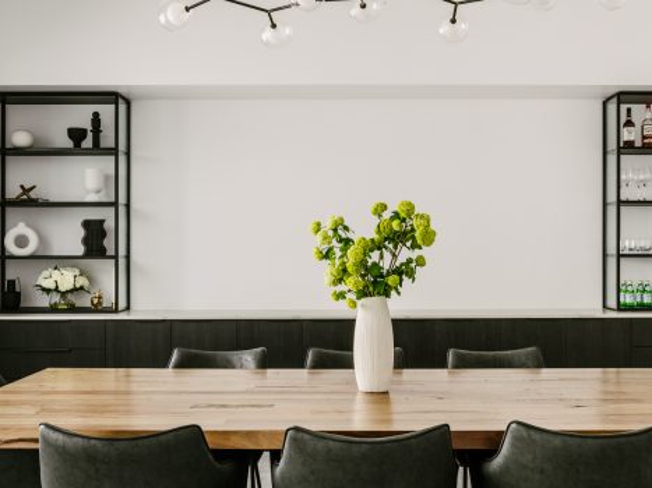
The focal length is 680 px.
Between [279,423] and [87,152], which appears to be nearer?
[279,423]

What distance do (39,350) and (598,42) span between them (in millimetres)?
4044

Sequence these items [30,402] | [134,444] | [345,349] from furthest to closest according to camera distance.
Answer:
[345,349]
[30,402]
[134,444]

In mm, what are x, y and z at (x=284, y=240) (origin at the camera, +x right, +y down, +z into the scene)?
(-286, -25, 4767)

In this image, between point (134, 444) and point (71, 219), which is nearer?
point (134, 444)

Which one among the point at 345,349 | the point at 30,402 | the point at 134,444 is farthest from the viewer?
the point at 345,349

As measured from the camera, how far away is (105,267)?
487cm

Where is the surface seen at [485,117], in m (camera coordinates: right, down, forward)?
(1.11, -0.88, 4.63)

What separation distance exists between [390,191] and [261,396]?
254cm

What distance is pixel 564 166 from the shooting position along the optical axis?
4.59 metres

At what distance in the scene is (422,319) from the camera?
13.7 ft

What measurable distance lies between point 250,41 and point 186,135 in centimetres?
84

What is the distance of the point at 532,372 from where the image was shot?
2795 millimetres

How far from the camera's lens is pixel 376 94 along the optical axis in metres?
4.57

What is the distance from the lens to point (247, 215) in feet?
15.7

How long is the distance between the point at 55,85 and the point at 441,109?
253cm

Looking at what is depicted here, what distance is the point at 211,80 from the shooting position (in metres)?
4.41

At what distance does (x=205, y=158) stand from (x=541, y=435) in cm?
353

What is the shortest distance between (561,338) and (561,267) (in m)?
0.67

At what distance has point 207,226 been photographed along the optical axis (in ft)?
15.8

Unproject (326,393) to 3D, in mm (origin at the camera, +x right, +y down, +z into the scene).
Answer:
(3, 538, 2433)

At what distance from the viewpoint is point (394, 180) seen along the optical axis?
4686 mm
